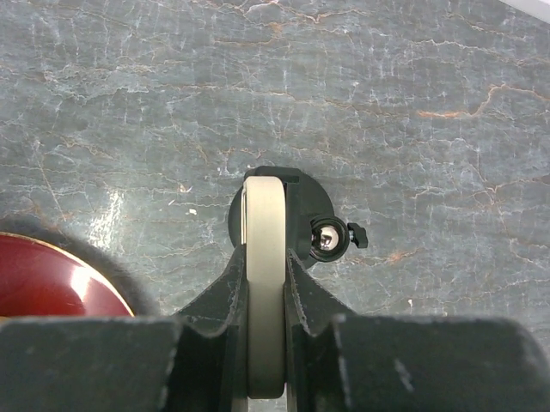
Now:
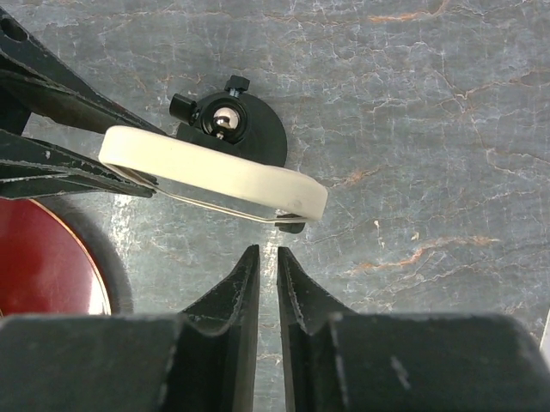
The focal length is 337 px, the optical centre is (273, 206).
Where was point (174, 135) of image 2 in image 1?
[229, 205]
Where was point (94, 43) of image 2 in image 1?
[162, 111]
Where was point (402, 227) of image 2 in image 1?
[433, 306]
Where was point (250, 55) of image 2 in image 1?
[309, 136]
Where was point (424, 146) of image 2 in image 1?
[457, 232]
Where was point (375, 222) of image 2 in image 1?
[409, 301]
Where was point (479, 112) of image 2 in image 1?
[506, 205]
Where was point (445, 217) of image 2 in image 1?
[471, 299]
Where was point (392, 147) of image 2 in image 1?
[429, 231]
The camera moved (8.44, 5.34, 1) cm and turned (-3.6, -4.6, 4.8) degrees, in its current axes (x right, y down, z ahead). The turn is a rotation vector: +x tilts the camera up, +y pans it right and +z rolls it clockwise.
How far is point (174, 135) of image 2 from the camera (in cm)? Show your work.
Match in image 1: (229, 205)
Lens distortion: small
Without the rotation = (229, 205) rotated by (3.6, 4.6, -4.8) degrees = (255, 186)
Disparity in x = 255 − 174 = 81 px
Pixels from centre = 255 − 273 = -18 px
Depth = (focal length × move right − pixels from centre × move ahead) ÷ disparity = (337 × 8.44 − (-18) × 1) ÷ 81 = (2844.28 − (-18)) ÷ 81 = 2862.28 ÷ 81 = 35.3 cm
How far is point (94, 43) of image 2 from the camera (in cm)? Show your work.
Match in image 1: (162, 111)
Lens distortion: small
Without the rotation = (162, 111) rotated by (3.6, 4.6, -4.8) degrees = (181, 99)
Disparity in x = 181 − 94 = 87 px
Pixels from centre = 181 − 273 = -92 px
Depth = (focal length × move right − pixels from centre × move ahead) ÷ disparity = (337 × 8.44 − (-92) × 1) ÷ 87 = (2844.28 − (-92)) ÷ 87 = 2936.28 ÷ 87 = 33.8 cm
